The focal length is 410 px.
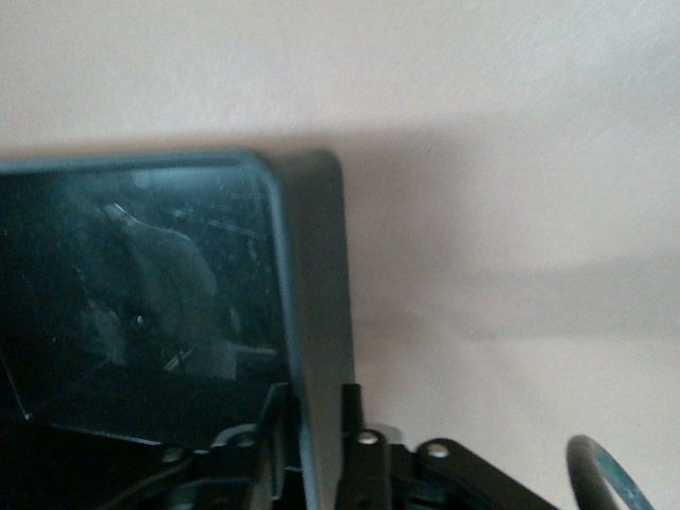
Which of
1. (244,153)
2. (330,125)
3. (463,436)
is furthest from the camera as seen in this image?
(463,436)

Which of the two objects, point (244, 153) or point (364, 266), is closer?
point (244, 153)

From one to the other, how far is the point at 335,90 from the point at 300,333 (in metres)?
0.129

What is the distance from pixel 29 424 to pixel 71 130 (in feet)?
0.839

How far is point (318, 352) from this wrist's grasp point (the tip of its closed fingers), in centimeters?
2.1

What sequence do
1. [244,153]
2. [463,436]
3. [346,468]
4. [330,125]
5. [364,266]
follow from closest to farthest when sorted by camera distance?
[346,468]
[244,153]
[330,125]
[364,266]
[463,436]

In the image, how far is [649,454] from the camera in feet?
0.755

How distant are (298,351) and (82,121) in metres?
0.220

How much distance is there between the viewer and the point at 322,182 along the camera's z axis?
182 millimetres

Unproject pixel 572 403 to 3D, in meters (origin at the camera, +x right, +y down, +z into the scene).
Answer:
(0.131, 0.084, 0.232)

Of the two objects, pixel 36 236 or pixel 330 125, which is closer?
pixel 330 125

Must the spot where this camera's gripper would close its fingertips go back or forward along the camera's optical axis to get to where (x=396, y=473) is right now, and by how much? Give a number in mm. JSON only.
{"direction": "back", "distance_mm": 55}

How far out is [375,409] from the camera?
0.272 m

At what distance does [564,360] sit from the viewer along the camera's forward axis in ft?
0.739

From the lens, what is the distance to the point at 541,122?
0.622 feet

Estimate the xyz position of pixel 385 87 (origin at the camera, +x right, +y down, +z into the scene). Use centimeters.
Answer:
(2.1, -8.4, 20.3)

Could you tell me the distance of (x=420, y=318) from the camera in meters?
0.241

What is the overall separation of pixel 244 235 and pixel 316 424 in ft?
0.417

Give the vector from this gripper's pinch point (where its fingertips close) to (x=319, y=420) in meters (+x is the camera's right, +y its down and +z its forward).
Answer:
(0.001, 0.006, 0.002)

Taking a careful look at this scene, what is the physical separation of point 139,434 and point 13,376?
0.134m

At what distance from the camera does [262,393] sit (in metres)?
0.289

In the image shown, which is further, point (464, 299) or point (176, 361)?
point (176, 361)

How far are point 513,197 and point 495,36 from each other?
0.074m

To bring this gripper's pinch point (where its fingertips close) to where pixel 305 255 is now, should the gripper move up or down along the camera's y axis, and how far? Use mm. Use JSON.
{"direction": "up", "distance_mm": 60}

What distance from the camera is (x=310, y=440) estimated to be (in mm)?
157

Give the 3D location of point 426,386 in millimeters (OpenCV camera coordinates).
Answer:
(52, 81, 255)

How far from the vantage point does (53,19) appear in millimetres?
239
